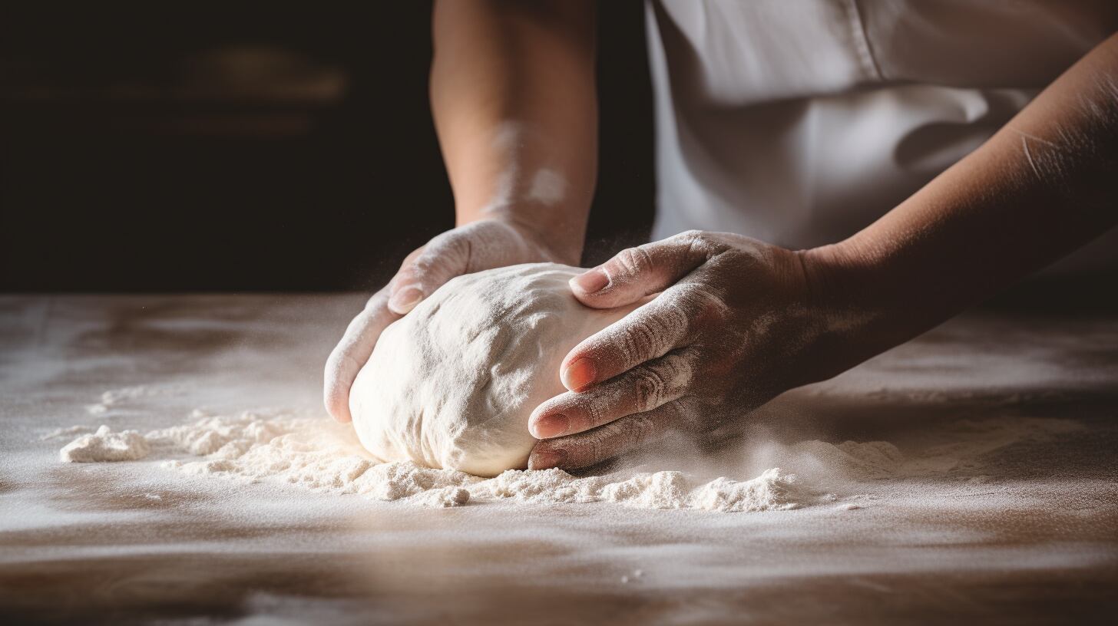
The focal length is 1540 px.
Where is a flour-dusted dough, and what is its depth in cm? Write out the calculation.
Position in the image: (473, 368)
Edge pixels: (370, 450), (580, 269)
Size in pixels = √((580 - 370)² + (450 - 269)²) = 277 px
Physical size ≈ 15.0 cm
Depth = focal length · physical size / size in pixels = 1540 · 15.0 / 277 = 83.4 cm
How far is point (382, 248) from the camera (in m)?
1.055
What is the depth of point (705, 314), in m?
0.824
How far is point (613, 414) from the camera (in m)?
0.796
